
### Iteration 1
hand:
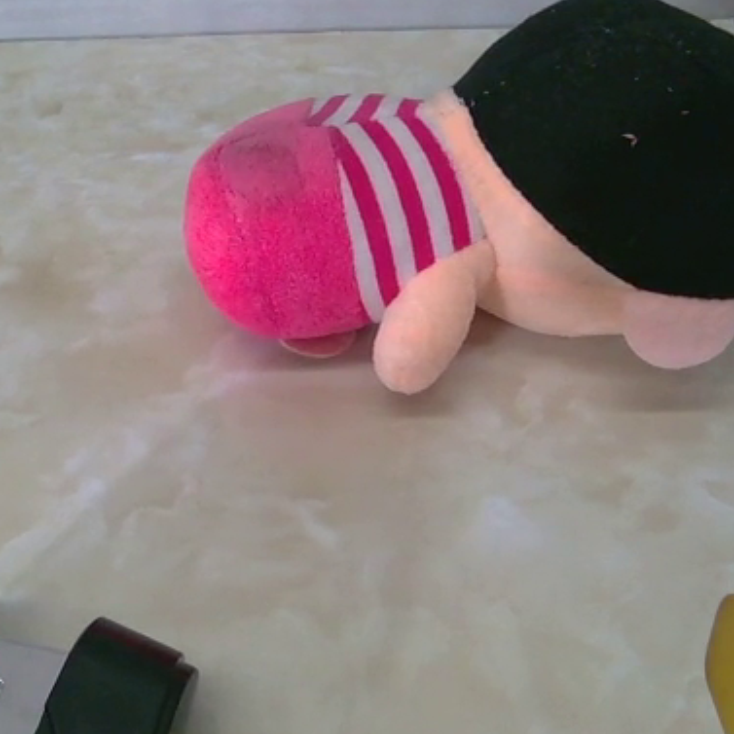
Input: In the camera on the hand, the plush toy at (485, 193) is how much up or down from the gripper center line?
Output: 18 millimetres up

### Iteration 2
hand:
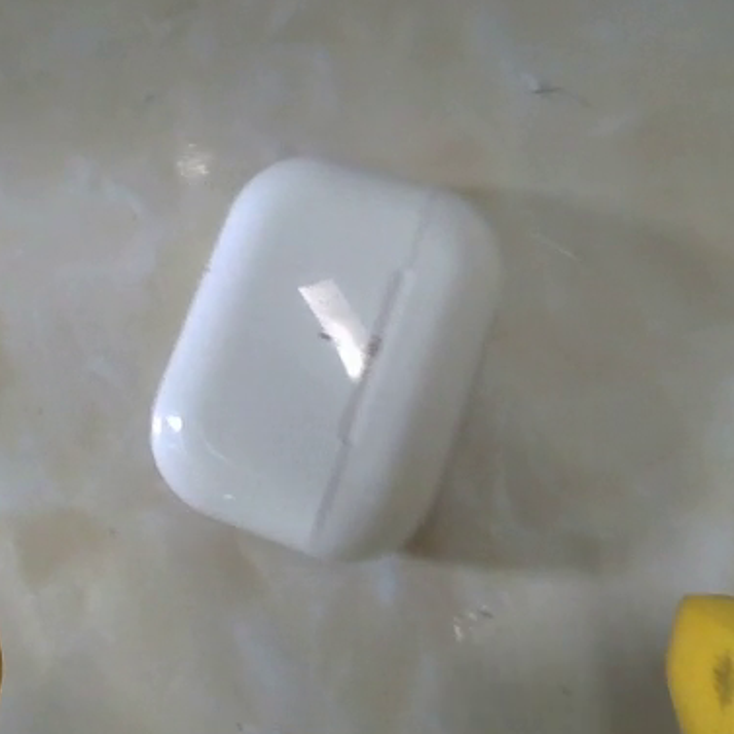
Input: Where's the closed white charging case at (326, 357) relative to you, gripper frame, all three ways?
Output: 1 millimetre left, 24 millimetres up, 28 millimetres forward
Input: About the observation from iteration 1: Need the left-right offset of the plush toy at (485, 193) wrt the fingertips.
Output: 44 millimetres right
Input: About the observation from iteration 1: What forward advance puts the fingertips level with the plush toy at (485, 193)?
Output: About 143 millimetres
